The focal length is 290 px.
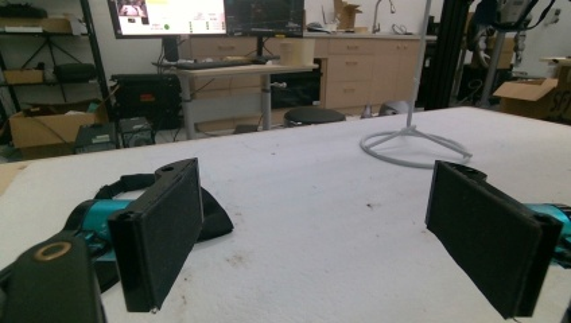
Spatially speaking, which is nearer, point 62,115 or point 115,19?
point 115,19

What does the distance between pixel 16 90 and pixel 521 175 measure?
10.512 ft

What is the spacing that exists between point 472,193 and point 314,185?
0.230 meters

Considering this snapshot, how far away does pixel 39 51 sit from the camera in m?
2.390

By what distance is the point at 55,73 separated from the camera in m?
2.268

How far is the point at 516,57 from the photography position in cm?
301.0

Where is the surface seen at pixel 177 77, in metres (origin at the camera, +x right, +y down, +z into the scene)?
(-0.911, -0.706, 2.445)

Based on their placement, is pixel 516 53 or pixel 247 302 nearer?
pixel 247 302

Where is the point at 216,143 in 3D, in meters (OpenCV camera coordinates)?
(-0.097, -0.025, 0.410)

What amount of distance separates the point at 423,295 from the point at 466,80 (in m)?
3.781

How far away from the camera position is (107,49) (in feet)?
8.230

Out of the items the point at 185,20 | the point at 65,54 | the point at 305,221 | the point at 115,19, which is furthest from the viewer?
the point at 65,54

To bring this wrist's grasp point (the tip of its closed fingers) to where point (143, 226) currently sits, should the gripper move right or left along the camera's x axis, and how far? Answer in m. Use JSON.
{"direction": "left", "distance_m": 0.041}

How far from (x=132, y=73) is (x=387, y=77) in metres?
2.513

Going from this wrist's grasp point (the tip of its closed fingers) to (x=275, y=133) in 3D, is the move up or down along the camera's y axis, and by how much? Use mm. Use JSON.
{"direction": "up", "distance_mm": 50}

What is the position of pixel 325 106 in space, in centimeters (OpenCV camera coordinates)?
(40.1, -55.5, 298.3)

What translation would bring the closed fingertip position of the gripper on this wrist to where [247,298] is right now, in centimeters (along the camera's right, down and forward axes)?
(-3.1, 7.0, 5.1)

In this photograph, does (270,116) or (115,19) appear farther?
(270,116)

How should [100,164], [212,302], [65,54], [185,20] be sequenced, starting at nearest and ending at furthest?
[212,302], [100,164], [185,20], [65,54]

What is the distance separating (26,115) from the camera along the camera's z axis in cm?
201.9

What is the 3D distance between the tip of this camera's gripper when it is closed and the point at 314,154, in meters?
0.265

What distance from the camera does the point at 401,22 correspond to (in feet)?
10.392

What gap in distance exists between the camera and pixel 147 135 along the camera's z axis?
1536mm

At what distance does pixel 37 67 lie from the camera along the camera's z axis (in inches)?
93.15

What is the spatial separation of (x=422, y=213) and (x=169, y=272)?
225 millimetres

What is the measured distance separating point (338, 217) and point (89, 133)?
1528 mm

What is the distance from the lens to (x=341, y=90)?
2981 millimetres
